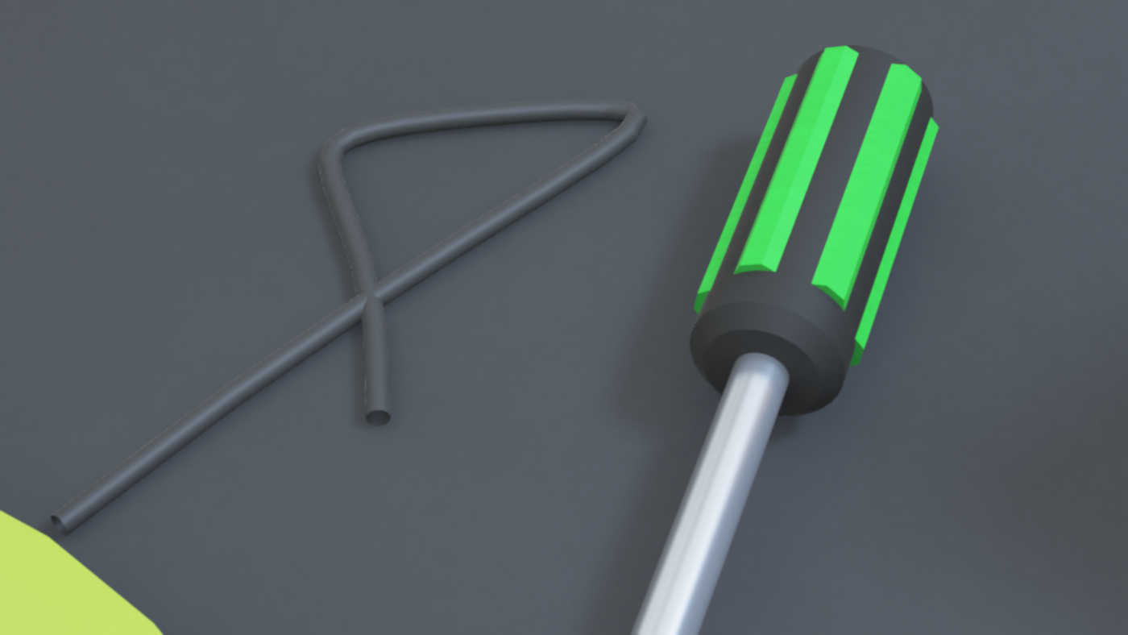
What's the distance from my viewpoint to the screwdriver located at (x=792, y=290)?
Answer:
About 38.1 centimeters
Of the two, the spot at pixel (x=738, y=339) and the spot at pixel (x=672, y=65), which is closest to the camera?
Answer:
The spot at pixel (x=738, y=339)
The spot at pixel (x=605, y=115) is how far from the camera?
Answer:
About 44.3 centimeters
What is the distance between the camera and the spot at pixel (x=623, y=574)?
Answer:
About 37.6 centimeters
